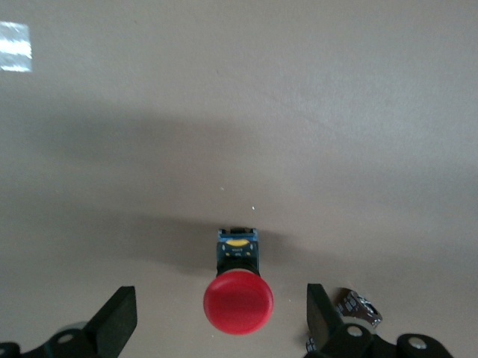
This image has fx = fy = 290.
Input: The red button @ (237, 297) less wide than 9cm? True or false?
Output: True.
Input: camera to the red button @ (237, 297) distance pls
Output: 15.2cm.
